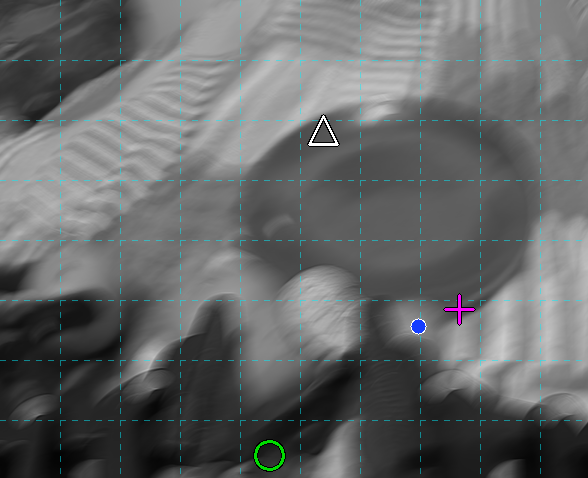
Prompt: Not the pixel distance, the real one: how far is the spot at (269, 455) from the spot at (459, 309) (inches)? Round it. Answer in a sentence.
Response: My estimate is 5 in.

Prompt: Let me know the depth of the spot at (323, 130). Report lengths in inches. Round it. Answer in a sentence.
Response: The camera is 12 in from the spot at (323, 130).

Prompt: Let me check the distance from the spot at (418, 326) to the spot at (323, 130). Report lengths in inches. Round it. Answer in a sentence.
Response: It comes to 8 in.

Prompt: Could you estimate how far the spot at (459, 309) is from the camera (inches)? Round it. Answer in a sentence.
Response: I'd say 7 in.

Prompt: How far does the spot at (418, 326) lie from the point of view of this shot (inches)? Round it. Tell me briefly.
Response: Somewhere near 6 in.

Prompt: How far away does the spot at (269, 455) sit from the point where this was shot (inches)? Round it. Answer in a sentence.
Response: It's about 6 in away.

